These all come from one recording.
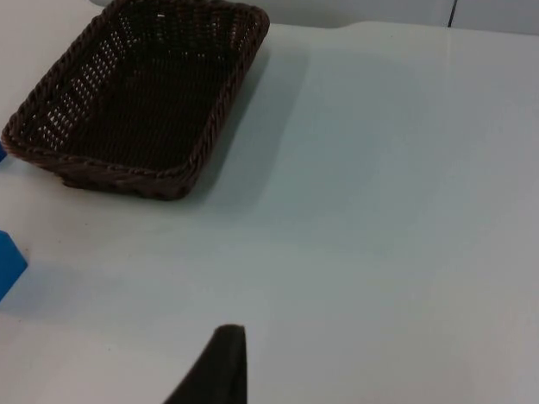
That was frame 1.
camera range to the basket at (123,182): 0.478 metres
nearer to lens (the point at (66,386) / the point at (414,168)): The point at (66,386)
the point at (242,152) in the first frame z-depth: 0.566 metres
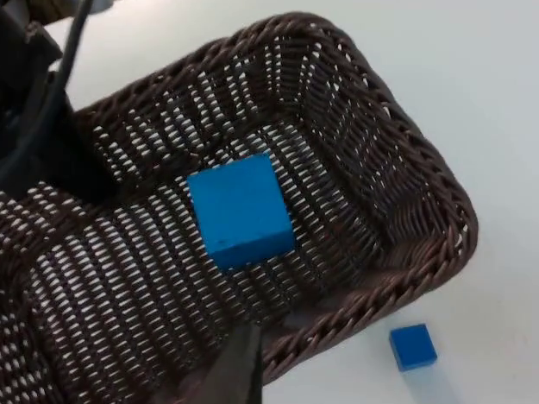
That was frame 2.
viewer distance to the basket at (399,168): 0.391 metres
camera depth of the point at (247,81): 0.478 metres
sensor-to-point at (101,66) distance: 0.633 metres
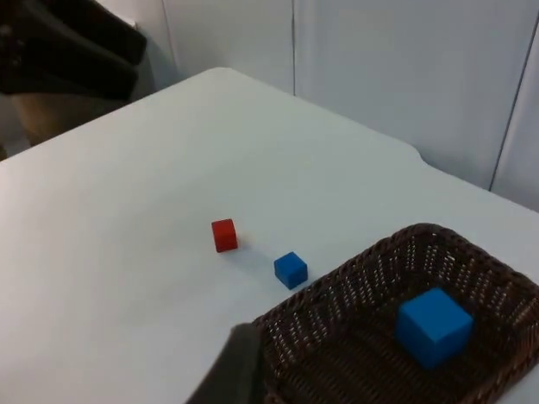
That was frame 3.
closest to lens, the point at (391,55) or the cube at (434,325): The cube at (434,325)
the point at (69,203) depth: 0.783 metres
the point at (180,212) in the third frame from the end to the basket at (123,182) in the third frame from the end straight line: 0.063 metres
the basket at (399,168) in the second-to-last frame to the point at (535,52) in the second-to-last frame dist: 0.310 metres
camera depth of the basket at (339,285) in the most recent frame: 0.553 metres
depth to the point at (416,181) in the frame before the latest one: 0.376 metres
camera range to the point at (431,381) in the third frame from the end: 0.392 metres
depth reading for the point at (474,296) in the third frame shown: 0.580 metres
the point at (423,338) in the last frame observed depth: 0.506 metres
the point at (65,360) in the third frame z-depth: 0.569 metres
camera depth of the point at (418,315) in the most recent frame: 0.512 metres
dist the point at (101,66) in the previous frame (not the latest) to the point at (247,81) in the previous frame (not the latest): 0.242 metres
